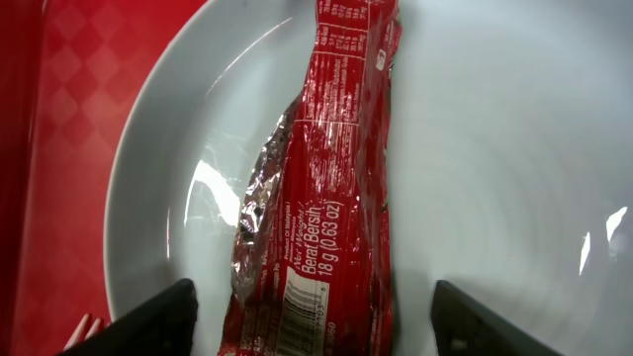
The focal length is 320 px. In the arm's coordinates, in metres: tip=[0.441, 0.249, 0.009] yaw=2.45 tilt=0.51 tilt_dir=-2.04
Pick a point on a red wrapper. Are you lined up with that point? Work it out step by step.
Red wrapper: pixel (311, 305)
Where the gripper would land: (312, 295)
Offset right in the picture ≈ 0.001 m
Offset up in the picture ≈ 0.000 m
Picture right, in the arm's axes = (cos(yaw), sin(yaw)) = (cos(2.45), sin(2.45)) = (-0.770, 0.638)
Picture up, in the arm's axes = (-sin(yaw), cos(yaw)) = (-0.638, -0.770)
Move = offset right × picture right + offset up × picture up = 0.001 × (-0.770, 0.638) + 0.000 × (-0.638, -0.770) = (-0.001, 0.001) m
New position = tip + move = (0.441, 0.249) + (-0.001, 0.001) = (0.440, 0.250) m
Distance to move = √((-0.001)² + 0.001²) = 0.001 m
Lined up (within 0.02 m)? 0.001 < 0.02, so yes
